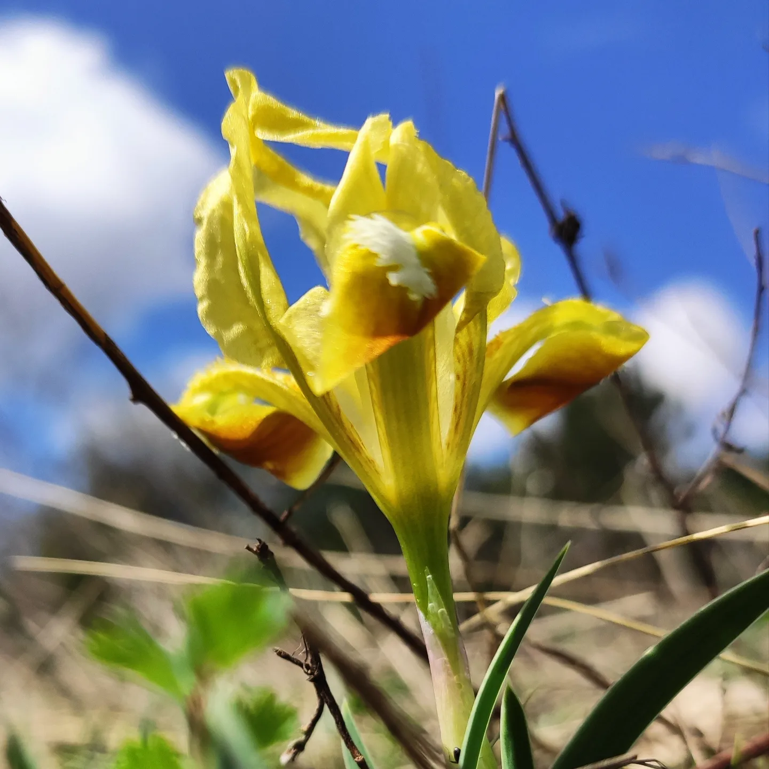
<question>Please compute the straight-line distance between the blurred green leaf located at (138, 654) and the yellow petal located at (244, 206). Answer in mm. Tell me briefly.</question>
<answer>Roughly 49 millimetres.</answer>
